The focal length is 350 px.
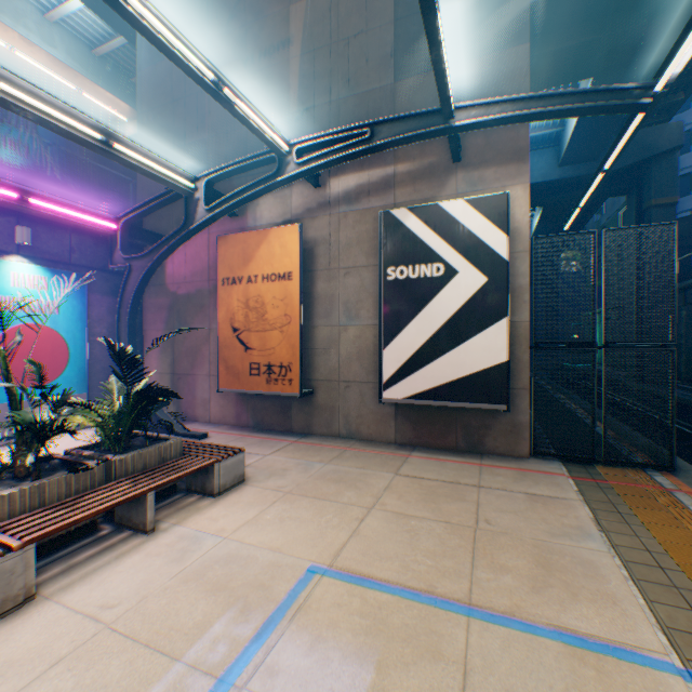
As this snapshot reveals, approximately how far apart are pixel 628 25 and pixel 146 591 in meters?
18.3

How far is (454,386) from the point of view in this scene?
7328 millimetres

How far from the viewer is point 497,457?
7.60m

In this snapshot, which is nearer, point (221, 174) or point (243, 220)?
point (221, 174)

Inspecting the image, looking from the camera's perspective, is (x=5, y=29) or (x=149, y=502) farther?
(x=5, y=29)

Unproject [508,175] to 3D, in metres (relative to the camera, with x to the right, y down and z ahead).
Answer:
(3.61, -3.78, 7.68)

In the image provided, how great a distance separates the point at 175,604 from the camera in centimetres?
334

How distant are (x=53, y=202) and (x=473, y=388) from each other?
36.5 ft

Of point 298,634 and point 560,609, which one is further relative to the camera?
point 560,609

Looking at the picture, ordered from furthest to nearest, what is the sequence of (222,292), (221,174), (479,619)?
(222,292), (221,174), (479,619)

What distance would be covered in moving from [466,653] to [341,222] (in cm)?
873

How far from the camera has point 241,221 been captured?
10484mm

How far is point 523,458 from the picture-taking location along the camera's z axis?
7.52 m

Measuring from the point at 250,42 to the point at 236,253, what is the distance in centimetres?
655

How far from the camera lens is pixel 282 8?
388 inches

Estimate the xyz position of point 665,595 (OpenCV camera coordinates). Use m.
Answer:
(3.23, 2.52, 3.49)

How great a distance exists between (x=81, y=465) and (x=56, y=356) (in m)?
6.67

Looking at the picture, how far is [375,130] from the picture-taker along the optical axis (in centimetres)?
727

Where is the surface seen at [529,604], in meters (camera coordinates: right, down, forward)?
(1.76, 2.49, 3.33)

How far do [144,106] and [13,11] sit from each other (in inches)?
246

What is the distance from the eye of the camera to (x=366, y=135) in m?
7.39

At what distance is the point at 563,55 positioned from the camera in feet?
39.1

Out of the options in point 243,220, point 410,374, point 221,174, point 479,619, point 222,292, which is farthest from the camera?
point 243,220
